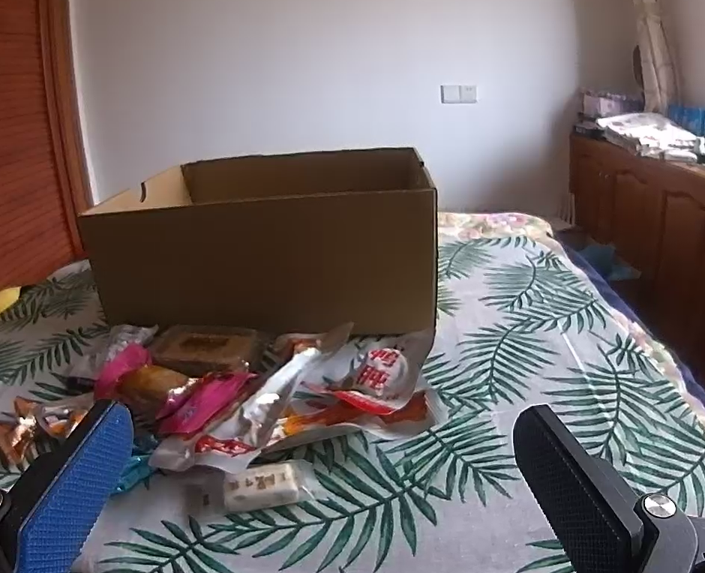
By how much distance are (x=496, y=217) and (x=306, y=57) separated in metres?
1.18

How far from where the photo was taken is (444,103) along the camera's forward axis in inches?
80.09

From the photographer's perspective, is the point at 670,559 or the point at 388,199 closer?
the point at 670,559

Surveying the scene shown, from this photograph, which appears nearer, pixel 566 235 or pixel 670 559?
pixel 670 559

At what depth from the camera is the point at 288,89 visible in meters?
2.01

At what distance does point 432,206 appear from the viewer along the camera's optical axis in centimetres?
33.0

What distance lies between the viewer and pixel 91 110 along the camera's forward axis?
2022 mm

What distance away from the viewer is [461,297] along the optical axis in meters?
0.44

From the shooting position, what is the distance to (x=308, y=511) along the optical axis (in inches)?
8.74

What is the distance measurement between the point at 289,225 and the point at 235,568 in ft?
0.78

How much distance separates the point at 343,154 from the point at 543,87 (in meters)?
1.90

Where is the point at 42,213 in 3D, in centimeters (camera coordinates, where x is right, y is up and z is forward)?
(-89.5, 20.7, 111.0)

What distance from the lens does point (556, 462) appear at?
3.37 inches

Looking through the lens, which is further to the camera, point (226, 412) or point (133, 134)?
point (133, 134)

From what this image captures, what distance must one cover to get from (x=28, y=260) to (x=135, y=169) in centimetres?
126.6

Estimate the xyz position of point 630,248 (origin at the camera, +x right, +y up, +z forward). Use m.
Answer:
(1.135, 0.143, 1.636)

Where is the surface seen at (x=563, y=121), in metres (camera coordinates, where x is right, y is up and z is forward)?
(1.069, 0.809, 2.041)

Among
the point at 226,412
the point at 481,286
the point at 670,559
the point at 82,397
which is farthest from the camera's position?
the point at 481,286

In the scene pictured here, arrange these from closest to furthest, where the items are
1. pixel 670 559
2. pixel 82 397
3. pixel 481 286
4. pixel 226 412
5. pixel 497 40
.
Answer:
pixel 670 559 < pixel 226 412 < pixel 82 397 < pixel 481 286 < pixel 497 40

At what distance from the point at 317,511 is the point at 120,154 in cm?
238.5

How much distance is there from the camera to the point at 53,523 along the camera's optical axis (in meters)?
0.06

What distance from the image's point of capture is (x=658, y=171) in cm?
136.4

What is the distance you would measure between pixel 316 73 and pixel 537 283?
185.4cm
